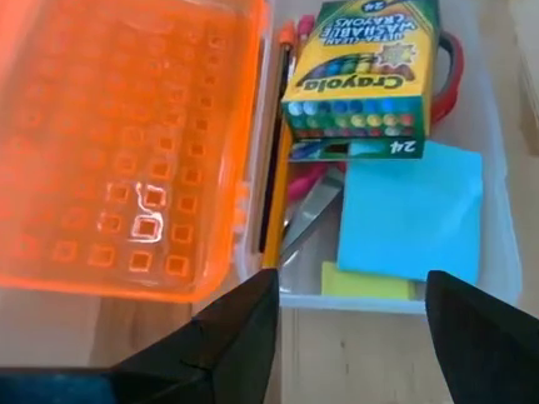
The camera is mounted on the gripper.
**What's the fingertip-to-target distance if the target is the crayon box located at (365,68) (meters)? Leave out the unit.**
0.136

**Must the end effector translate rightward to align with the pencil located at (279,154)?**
no

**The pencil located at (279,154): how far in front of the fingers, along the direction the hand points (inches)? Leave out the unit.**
5.0

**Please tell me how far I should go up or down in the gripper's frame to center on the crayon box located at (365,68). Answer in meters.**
up: 0.058

